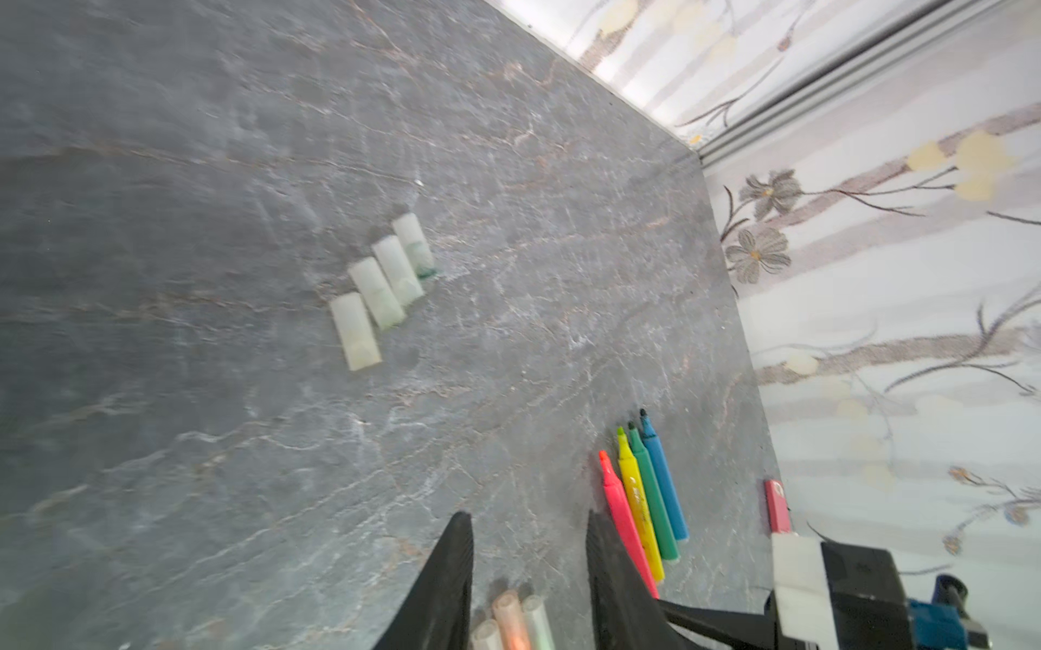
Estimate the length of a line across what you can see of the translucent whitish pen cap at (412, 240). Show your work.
True size ≈ 3.7 cm
Edge pixels: (402, 216), (427, 276)
Size in pixels = √((427 − 402)² + (276 − 216)²) = 65 px
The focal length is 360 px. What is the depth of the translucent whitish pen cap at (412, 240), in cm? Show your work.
Distance from the camera = focal length × true size ÷ size in pixels = 360 × 3.7 ÷ 65 = 20.5 cm
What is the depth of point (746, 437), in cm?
53.2
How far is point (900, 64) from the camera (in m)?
0.551
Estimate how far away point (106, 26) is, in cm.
15.4
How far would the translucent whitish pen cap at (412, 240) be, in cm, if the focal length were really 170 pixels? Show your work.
Distance from the camera = focal length × true size ÷ size in pixels = 170 × 3.7 ÷ 65 = 9.7 cm
